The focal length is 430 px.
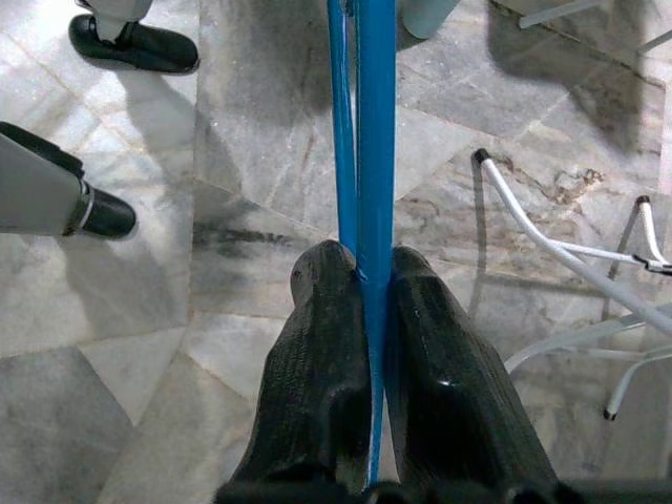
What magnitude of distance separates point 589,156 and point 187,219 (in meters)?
0.953

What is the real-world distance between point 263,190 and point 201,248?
0.489 feet

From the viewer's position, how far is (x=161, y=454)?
2.386 ft

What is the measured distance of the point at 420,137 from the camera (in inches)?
34.80

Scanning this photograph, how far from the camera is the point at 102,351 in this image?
2.277 ft

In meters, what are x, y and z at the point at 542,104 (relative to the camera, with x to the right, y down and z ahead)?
(0.487, -0.335, 0.999)

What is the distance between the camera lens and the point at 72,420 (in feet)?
2.242

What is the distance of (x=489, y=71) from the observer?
0.948m

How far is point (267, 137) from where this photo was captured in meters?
0.775

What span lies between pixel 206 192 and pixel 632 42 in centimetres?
113.6

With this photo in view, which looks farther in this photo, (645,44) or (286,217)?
(645,44)

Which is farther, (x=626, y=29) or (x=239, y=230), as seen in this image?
(x=626, y=29)

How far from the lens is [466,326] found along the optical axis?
7.1cm

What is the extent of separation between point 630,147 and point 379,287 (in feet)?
4.254

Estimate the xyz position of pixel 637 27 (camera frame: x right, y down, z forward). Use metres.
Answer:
(0.782, -0.565, 1.103)

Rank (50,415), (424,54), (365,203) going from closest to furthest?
(365,203) → (50,415) → (424,54)

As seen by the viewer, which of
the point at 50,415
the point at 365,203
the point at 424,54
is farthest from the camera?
the point at 424,54

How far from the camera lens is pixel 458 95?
3.011ft

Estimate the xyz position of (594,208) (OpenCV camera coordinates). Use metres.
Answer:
(0.647, -0.096, 1.058)

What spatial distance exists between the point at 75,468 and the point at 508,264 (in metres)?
0.913

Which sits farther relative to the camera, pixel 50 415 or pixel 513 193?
pixel 513 193

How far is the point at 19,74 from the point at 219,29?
1.032 ft

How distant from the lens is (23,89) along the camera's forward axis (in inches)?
25.48
